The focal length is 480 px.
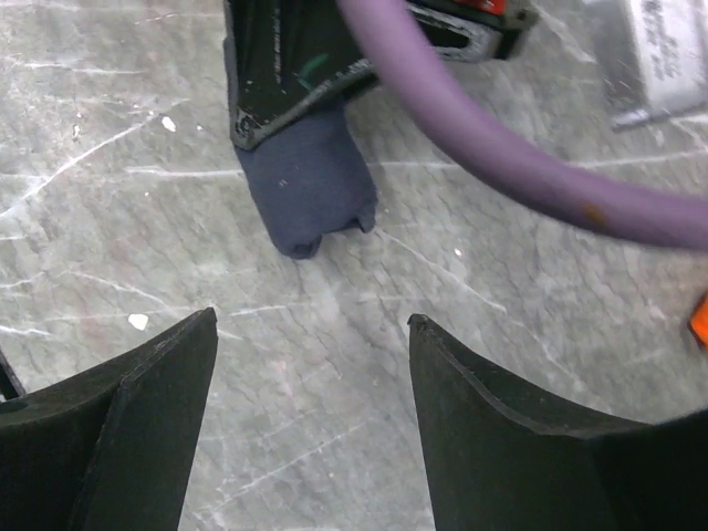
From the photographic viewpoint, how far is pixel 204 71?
241 millimetres

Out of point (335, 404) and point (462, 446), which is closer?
point (462, 446)

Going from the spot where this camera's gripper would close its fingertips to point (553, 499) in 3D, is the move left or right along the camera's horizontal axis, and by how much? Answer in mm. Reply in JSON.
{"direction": "right", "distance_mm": 37}

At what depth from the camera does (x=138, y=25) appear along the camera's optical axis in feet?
0.761

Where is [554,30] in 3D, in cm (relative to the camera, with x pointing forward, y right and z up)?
(26.7, 11.0, 12.9)

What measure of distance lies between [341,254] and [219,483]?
153 mm

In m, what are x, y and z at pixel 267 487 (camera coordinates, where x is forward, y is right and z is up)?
(0.283, -0.052, -0.132)

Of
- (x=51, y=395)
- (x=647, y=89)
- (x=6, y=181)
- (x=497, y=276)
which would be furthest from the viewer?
(x=497, y=276)

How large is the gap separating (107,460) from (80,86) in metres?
0.221

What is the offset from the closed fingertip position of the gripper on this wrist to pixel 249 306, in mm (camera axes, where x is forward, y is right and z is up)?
(115, -44, -5)

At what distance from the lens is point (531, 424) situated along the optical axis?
0.066 m

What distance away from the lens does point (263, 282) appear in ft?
0.863

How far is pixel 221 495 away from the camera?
27.9cm

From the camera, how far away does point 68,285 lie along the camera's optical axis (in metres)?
0.246

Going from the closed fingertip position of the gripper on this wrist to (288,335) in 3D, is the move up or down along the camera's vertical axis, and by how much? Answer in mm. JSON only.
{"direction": "down", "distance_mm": 22}

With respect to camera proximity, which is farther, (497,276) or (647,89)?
(497,276)

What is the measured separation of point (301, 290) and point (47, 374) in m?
0.146

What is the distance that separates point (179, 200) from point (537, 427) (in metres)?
0.226

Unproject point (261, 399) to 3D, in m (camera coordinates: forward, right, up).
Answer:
(0.274, -0.054, -0.077)

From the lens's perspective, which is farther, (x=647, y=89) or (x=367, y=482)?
(x=367, y=482)

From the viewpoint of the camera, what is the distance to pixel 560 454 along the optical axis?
0.053 m

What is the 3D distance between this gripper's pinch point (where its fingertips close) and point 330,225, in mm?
69

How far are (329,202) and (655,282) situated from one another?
0.222 meters

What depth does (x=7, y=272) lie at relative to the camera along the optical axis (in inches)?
9.44

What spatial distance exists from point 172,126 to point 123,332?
113mm

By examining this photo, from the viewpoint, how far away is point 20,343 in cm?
24.6

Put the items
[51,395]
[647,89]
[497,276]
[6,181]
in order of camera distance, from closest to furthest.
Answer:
[51,395]
[647,89]
[6,181]
[497,276]
